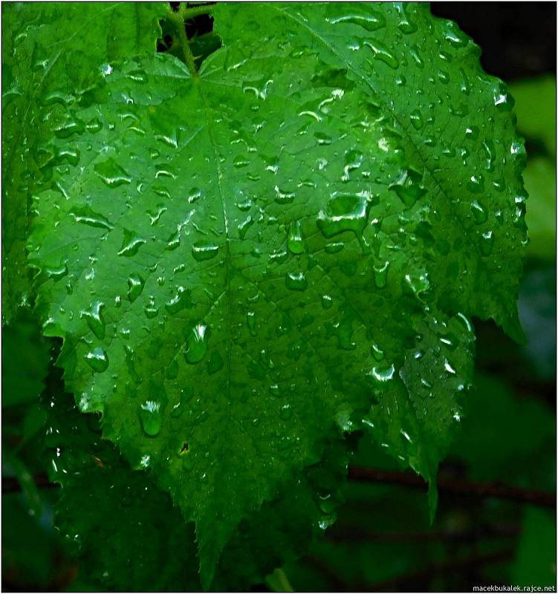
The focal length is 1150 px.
The water droplet at <344, 214> is how far from the leaf stem at <183, 41>? I need it in centimetres. roughly 5.0 centimeters
how far away is the leaf stem at <183, 41> from the camera in this shot
I need it in centimetres. 21.4 centimeters from the camera.
